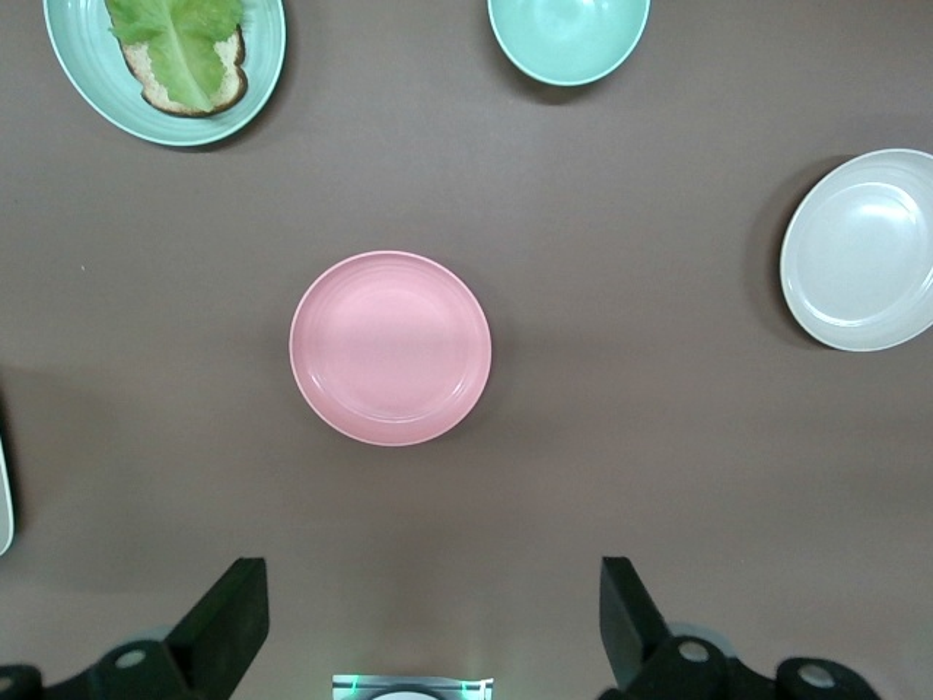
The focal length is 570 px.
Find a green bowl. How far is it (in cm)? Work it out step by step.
Location: (564, 43)
Edges: (499, 43), (637, 43)
Apparent span = 637 - 499 = 138 px
Physical span: about 11.8 cm
Depth = focal length * physical span / apparent span = 570 * 11.8 / 138 = 48.7 cm
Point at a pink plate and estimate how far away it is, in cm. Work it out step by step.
Location: (389, 346)
Edges: (290, 348), (490, 348)
Apparent span = 490 - 290 = 200 px
Physical span: about 19.7 cm
Depth = focal length * physical span / apparent span = 570 * 19.7 / 200 = 56.1 cm
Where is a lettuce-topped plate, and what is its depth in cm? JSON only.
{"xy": [85, 44], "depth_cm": 49.1}
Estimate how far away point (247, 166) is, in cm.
53.2
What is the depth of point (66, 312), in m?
0.557
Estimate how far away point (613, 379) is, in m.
0.595
